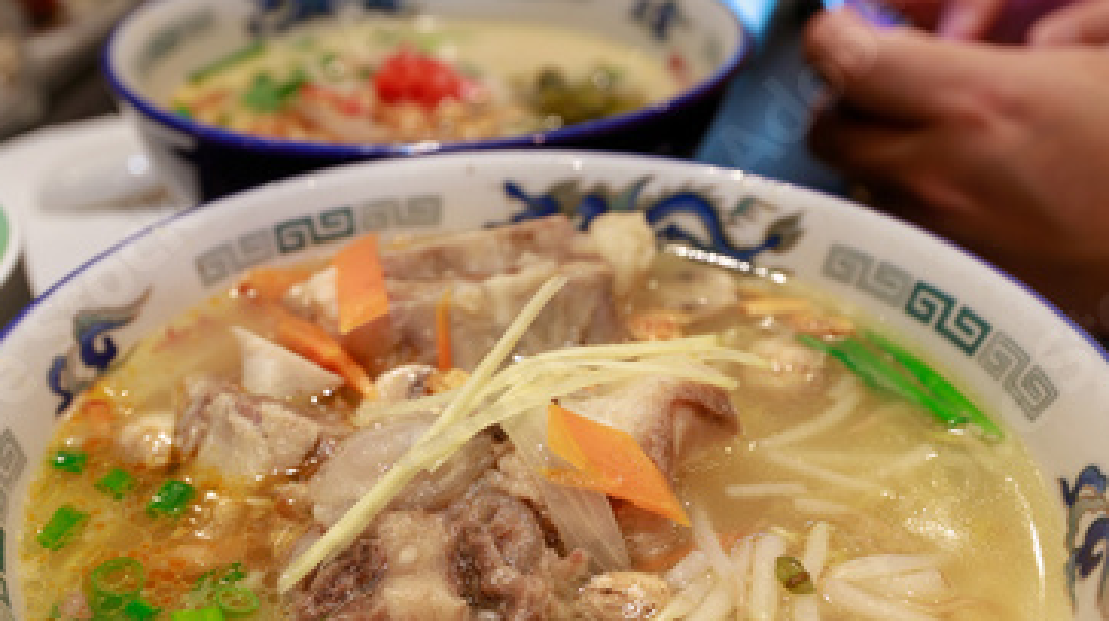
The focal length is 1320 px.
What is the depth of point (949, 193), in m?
0.344
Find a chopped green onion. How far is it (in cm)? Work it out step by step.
Pixel: (906, 378)
Edges: (799, 336), (1000, 430)
Size in pixels = sqrt((1000 - 799)^2 + (430 - 336)^2) = 222 px
True size: about 4.3 cm
Distance = focal length * true size / size in pixels = 1320 * 4.3 / 222 = 25.6 cm
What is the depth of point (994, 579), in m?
0.218
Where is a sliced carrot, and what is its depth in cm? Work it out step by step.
Pixel: (610, 464)
Edges: (549, 421), (690, 519)
Size in pixels = sqrt((690 - 549)^2 + (519 - 421)^2) = 172 px
True size: about 2.9 cm
Distance = focal length * true size / size in pixels = 1320 * 2.9 / 172 = 22.3 cm
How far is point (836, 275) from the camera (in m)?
0.277
